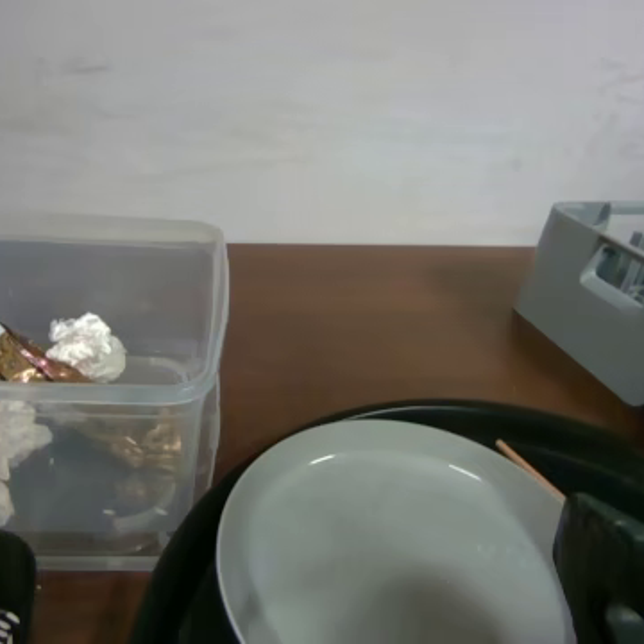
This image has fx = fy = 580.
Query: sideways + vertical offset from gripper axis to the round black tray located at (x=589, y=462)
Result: right by 19.6 centimetres, then down by 16.6 centimetres
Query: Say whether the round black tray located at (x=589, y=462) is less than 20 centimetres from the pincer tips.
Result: no
